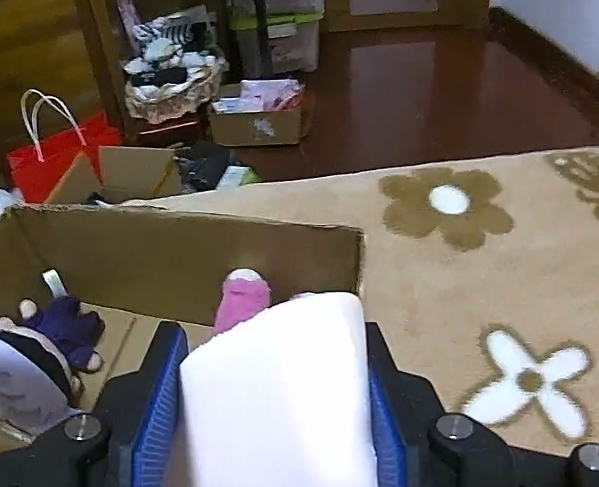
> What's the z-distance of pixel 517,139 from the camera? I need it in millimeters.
About 1311 mm from the camera.
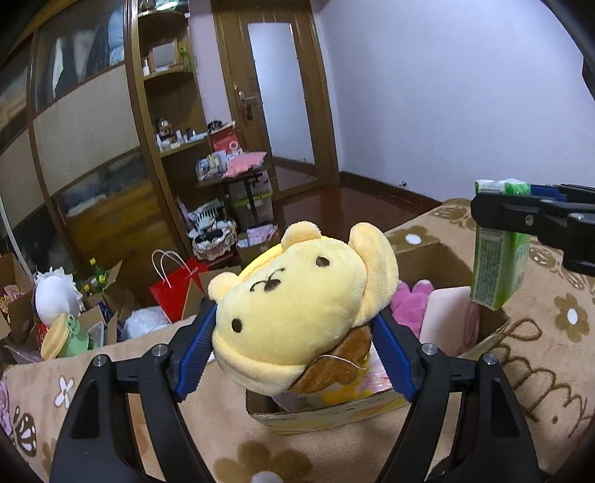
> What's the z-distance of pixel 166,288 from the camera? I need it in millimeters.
About 699 mm from the camera.
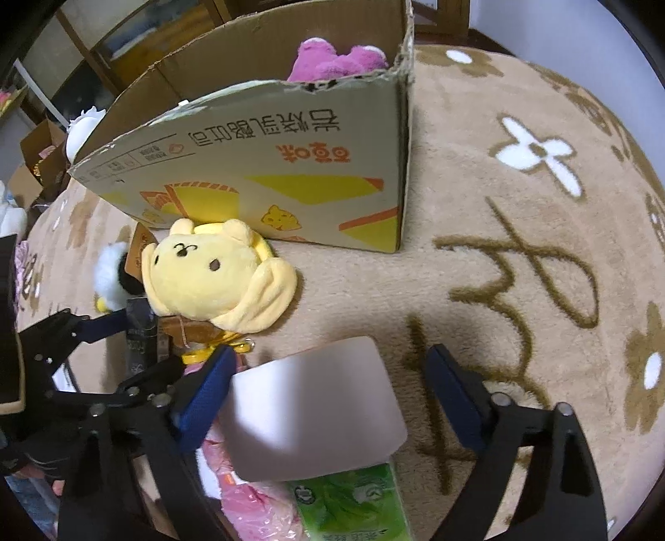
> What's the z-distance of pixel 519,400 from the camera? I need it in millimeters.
About 101 mm from the camera.
